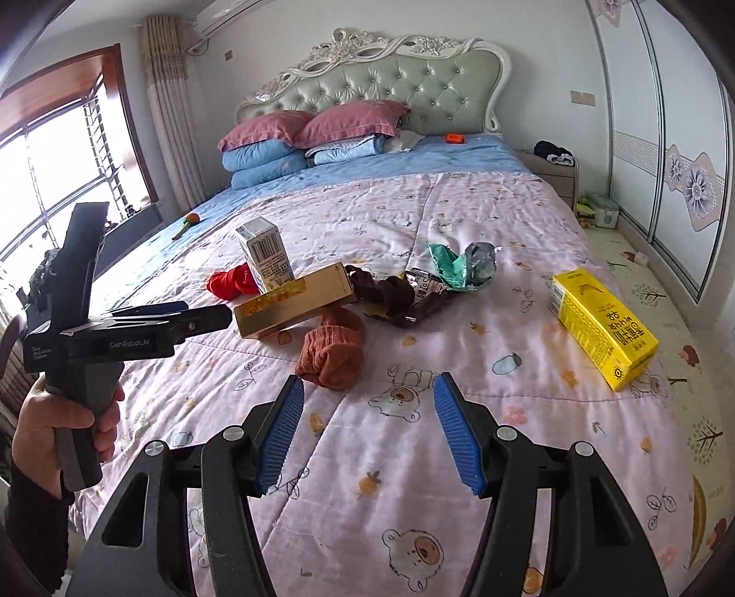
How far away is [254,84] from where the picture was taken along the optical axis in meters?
1.655

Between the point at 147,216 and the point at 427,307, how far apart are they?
2.349 meters

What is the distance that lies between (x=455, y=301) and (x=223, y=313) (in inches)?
8.64

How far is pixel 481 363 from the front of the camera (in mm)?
218

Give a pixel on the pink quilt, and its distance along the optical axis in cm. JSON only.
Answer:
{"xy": [414, 459], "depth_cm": 16.3}

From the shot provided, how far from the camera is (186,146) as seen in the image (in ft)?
5.568

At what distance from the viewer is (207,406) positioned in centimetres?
23.5

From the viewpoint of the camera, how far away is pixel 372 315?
0.944 feet

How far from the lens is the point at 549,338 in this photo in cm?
21.9

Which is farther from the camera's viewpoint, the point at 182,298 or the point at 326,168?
the point at 326,168

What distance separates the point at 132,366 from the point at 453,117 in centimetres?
194.1

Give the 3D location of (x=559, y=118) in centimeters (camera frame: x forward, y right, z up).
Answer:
(123.2, 130.9, 128.7)

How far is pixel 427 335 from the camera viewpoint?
255 millimetres

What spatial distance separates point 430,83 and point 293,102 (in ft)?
3.352

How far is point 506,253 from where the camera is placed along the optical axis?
338 millimetres

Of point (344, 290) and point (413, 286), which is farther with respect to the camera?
point (413, 286)

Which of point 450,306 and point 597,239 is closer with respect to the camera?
point 450,306

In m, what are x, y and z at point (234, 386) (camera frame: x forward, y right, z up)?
(0.250, -0.129, -0.077)
